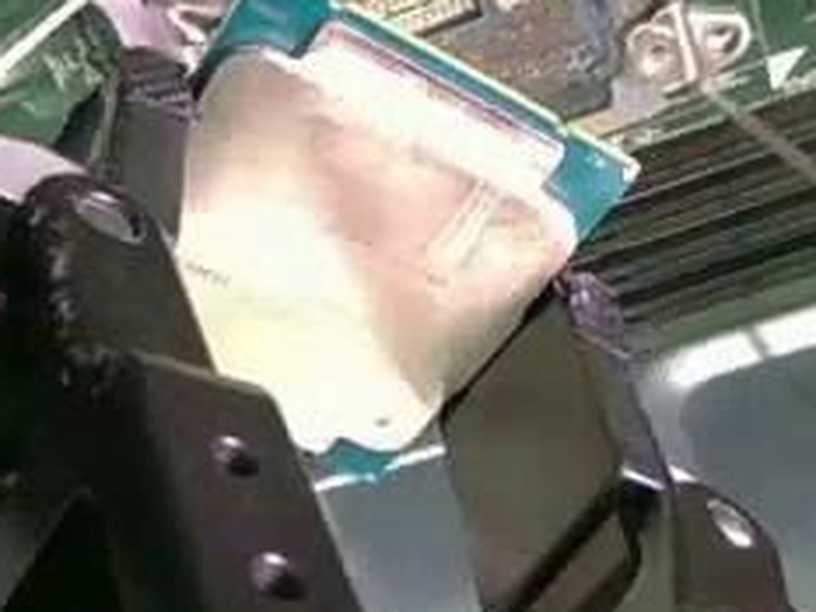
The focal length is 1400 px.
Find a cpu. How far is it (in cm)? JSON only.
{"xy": [372, 229], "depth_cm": 14.4}
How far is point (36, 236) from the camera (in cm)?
10.8
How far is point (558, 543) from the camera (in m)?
0.129
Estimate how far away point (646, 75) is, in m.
0.243
